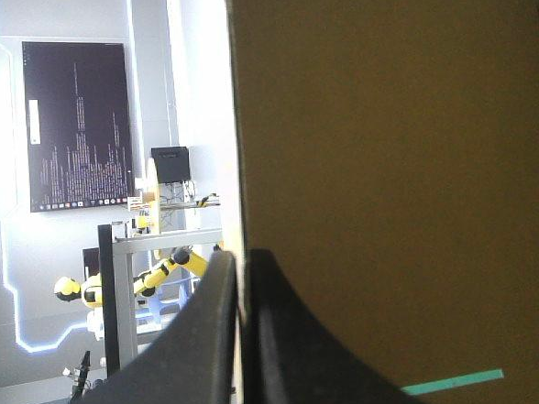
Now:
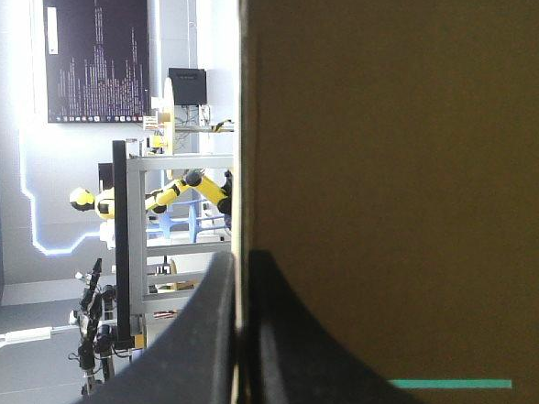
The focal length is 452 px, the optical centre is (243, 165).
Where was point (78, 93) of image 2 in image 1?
[61, 181]
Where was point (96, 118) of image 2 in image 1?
[80, 204]
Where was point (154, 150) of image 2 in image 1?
[140, 231]
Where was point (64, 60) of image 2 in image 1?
[47, 149]
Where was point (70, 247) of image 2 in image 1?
[55, 342]
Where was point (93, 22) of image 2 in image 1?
[75, 111]
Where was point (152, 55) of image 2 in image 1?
[134, 137]
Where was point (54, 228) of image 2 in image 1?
[38, 323]
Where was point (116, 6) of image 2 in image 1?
[97, 94]
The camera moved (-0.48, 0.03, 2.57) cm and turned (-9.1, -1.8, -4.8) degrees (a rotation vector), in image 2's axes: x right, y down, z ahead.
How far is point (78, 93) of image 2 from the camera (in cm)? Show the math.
Same point in image 1: (61, 181)
Lens distortion: small
Without the rotation = (61, 181) rotated by (9.1, 1.8, 4.8) degrees = (78, 95)
Disparity in y = 95 - 93 = 2 px, too small to triangulate
Depth: about 554.4 cm
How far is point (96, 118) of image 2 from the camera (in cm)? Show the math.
Same point in image 1: (80, 204)
Lens distortion: small
Without the rotation = (80, 204) rotated by (9.1, 1.8, 4.8) degrees = (96, 119)
Disparity in y = 119 - 118 = 1 px, too small to triangulate
Depth: about 560.2 cm
